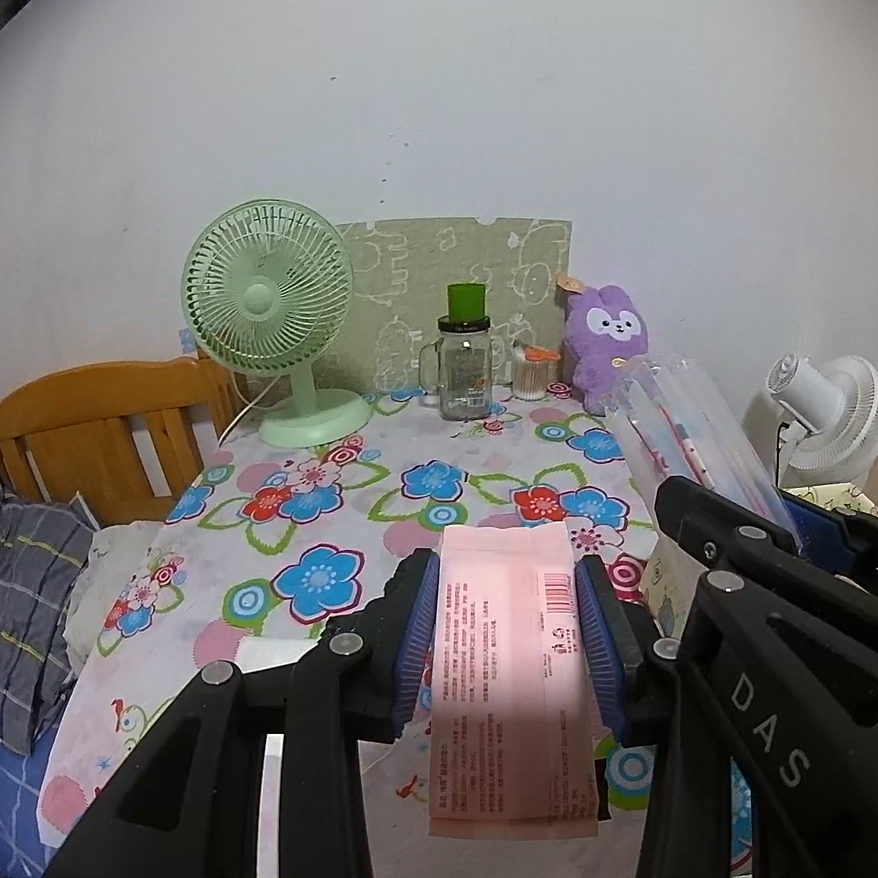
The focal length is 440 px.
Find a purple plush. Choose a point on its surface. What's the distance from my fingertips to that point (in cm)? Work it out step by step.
Where the fingertips would meet: pixel (502, 564), depth ≈ 13.1 cm
Purple plush: pixel (603, 339), depth ≈ 63.2 cm
Forward = object depth − fingertip depth = 63.2 − 13.1 = 50.1 cm
Right of the fingertips ≈ 14.9 cm
Down from the fingertips ≈ -20.0 cm
Straight-line distance = √(forward² + right² + down²) = √(50.1² + 14.9² + (-20.0)²) = 56.0 cm
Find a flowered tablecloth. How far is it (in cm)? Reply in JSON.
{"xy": [329, 492], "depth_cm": 45.5}
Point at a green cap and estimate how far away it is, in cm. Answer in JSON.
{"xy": [467, 300], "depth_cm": 55.2}
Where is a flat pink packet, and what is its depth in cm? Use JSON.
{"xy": [510, 665], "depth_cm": 10.0}
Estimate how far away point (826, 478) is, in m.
0.68
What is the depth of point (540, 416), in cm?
63.1
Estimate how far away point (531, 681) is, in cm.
9.7
